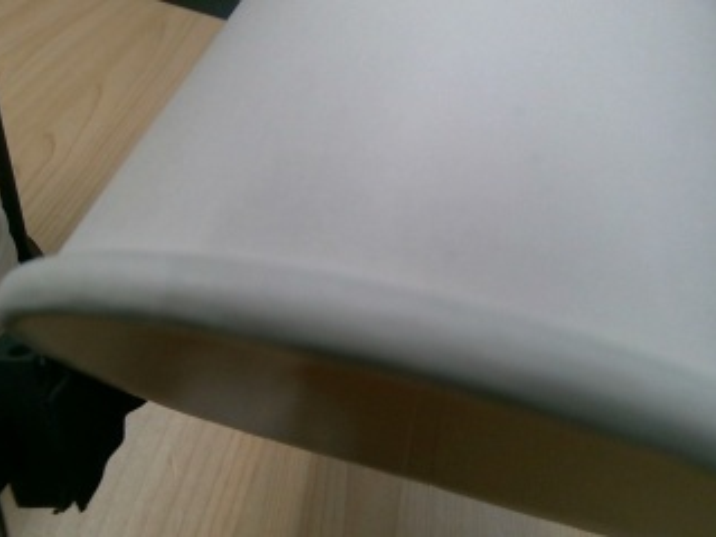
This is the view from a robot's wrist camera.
### which is nearer, the spot at x=177, y=488 or the spot at x=68, y=130
the spot at x=177, y=488

### Please tell me the depth of the spot at x=300, y=482 as seen from the camera. Give it in inches.
7.6 in

### Which is further into the scene, the spot at x=130, y=99 or the spot at x=12, y=502?
the spot at x=130, y=99

### Check whether the distance from the camera to the spot at x=186, y=439 exceeds 5 in. Yes or no?
yes

### How far is the spot at x=220, y=484 from me, looking through this camera? Give it in inches.
7.2 in

### Judging from the image, how far is the spot at x=68, y=130 from the spot at x=12, y=502? Give it in inches.
8.6 in

### How far from the spot at x=130, y=99 is the spot at x=177, y=488? Give it in inches.
10.3 in

